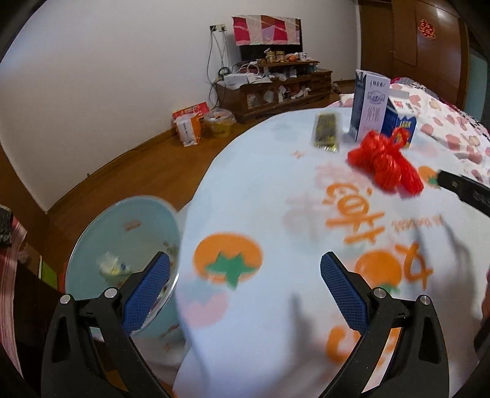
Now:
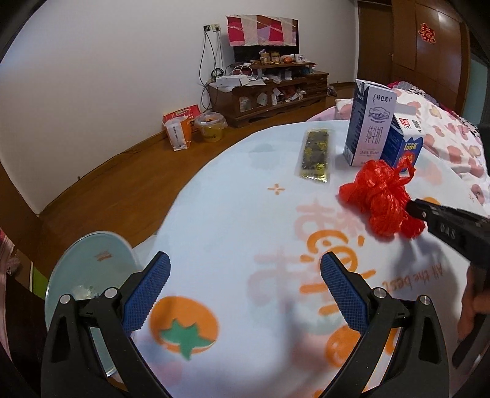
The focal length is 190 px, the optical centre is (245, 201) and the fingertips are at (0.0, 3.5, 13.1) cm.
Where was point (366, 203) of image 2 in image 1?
[370, 164]
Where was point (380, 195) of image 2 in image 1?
[381, 156]
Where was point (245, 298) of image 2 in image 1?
[281, 229]
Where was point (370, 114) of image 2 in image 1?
[368, 97]
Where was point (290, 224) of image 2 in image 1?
[311, 178]
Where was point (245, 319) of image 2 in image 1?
[284, 246]
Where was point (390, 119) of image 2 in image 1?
[386, 101]
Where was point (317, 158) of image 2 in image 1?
[328, 133]
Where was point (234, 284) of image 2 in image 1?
[271, 220]
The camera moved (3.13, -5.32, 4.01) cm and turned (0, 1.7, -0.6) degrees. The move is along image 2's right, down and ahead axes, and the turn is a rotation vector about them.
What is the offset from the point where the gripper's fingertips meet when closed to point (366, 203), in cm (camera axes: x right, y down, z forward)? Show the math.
Same point in image 1: (370, 164)
Lens distortion: too large to triangulate
Depth by eye ~ 18.3 cm
Right of the camera ~ 13.7 cm
Down from the camera ~ 0.3 cm
From the fingertips = (right, down, depth) - fingertips = (13.7, 0.3, 18.3) - (0.0, 3.5, 13.1) = (13.7, -3.2, 5.2) cm
Between the fingers? no
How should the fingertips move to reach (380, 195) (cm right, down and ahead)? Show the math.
Same point in image 1: (381, 156)
Lens distortion: too large to triangulate
Depth by eye ~ 16.6 cm
Right of the camera ~ 14.7 cm
Down from the camera ~ -0.6 cm
From the fingertips = (right, down, depth) - fingertips = (14.7, -0.6, 16.6) - (0.0, 3.5, 13.1) = (14.7, -4.1, 3.5) cm
Between the fingers? no
